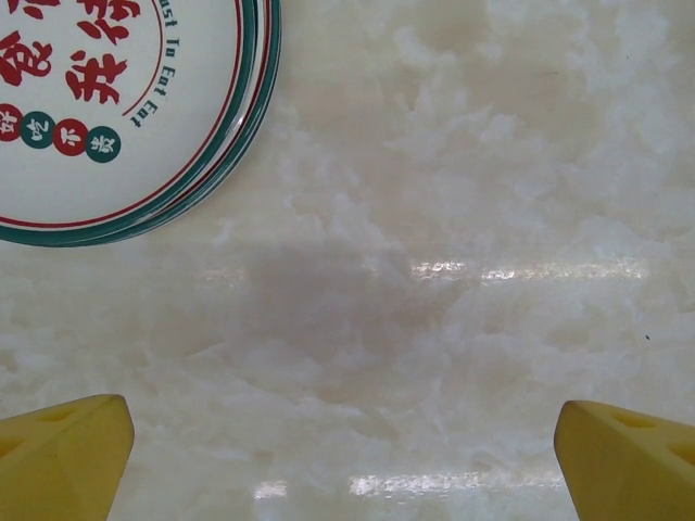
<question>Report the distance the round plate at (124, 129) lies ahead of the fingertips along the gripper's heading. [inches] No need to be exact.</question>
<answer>about 5 in</answer>
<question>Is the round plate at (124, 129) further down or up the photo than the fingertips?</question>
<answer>up</answer>
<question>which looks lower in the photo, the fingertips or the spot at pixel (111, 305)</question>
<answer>the fingertips</answer>
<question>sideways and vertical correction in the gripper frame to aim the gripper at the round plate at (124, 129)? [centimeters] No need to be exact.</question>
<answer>10 cm to the left, 4 cm up</answer>
